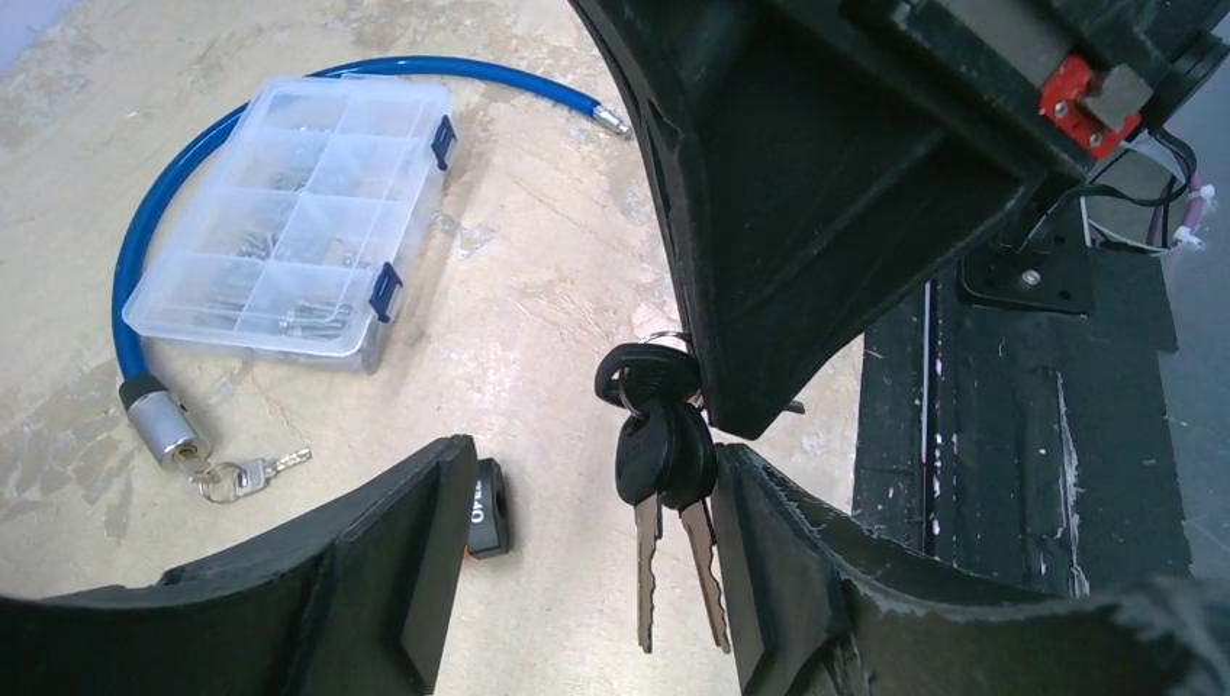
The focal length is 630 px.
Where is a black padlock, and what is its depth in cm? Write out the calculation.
Position in the image: (489, 543)
Opposite edges: (488, 458), (488, 557)
Apparent span = 557 - 458 = 99 px
Physical span ≈ 4.7 cm
Depth = focal length · physical span / apparent span = 630 · 4.7 / 99 = 29.9 cm
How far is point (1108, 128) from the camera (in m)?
0.090
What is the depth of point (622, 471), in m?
0.144
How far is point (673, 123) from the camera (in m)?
0.093
